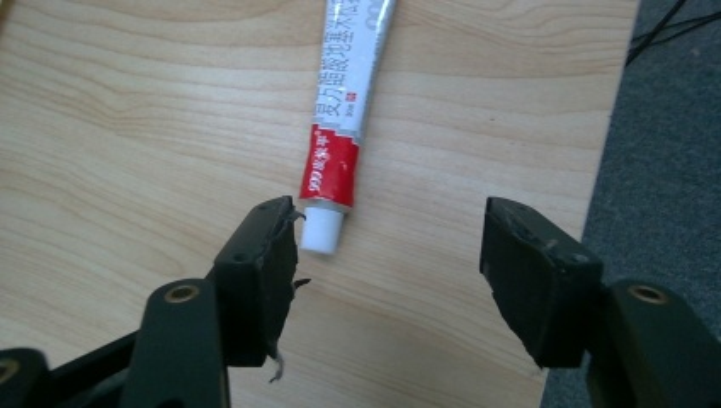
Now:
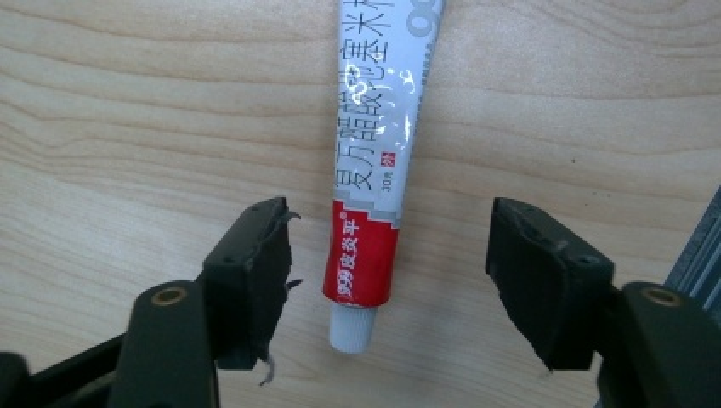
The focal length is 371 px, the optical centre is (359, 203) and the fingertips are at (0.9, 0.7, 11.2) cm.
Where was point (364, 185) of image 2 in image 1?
[334, 113]
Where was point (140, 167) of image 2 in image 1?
[179, 125]
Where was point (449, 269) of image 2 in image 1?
[405, 204]
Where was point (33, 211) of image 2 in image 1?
[89, 158]
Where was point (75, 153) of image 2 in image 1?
[134, 116]
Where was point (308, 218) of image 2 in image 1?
[295, 162]
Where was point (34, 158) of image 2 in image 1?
[104, 119]
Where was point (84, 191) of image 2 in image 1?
[132, 142]
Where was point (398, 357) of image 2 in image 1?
[365, 291]
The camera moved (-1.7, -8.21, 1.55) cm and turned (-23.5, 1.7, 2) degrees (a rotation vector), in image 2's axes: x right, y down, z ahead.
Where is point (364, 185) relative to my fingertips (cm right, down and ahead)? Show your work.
Match in image 1: (334, 113)
Lens distortion: small
Corrected for the turn = (334, 113) rotated by (23.5, -1.7, -2) degrees = (309, -77)
Shift in y = -77 - 185 = -262 px
Pixels from centre = -77 - 203 = -280 px
Depth = (focal length * move down - pixels from centre * move ahead) / shift = (371 * (-8.21) - (-280) * 1.55) / (-262) = (-3045.91 - (-434)) / (-262) = -2611.91 / (-262) = 10.0 cm
Right of the camera = (x - centre x) * depth / focal length = (364 - 359) * 10.0 / 371 = 0.1 cm
Down from the camera = (y - centre y) * depth / focal length = (185 - 203) * 10.0 / 371 = -0.5 cm
From the fingertips = (right, down, depth) - fingertips = (0.1, -0.5, 10.0) - (0.9, 0.7, 11.2) = (-0.8, -1.2, -1.2) cm
Is that point where the fingertips would close? maybe
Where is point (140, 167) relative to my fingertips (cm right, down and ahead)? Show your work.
Match in image 1: (179, 125)
Lens distortion: small
Corrected for the turn = (179, 125) rotated by (23.5, -1.7, -2) degrees = (121, -55)
Shift in y = -55 - 167 = -222 px
Pixels from centre = -55 - 203 = -258 px
Depth = (focal length * move down - pixels from centre * move ahead) / shift = (371 * (-8.21) - (-258) * 1.55) / (-222) = (-3045.91 - (-399.9)) / (-222) = -2646.01 / (-222) = 11.9 cm
Right of the camera = (x - centre x) * depth / focal length = (140 - 359) * 11.9 / 371 = -7.0 cm
Down from the camera = (y - centre y) * depth / focal length = (167 - 203) * 11.9 / 371 = -1.2 cm
From the fingertips = (right, down, depth) - fingertips = (-7.0, -1.2, 11.9) - (0.9, 0.7, 11.2) = (-7.9, -1.9, 0.7) cm
Is that point where the fingertips would close? no
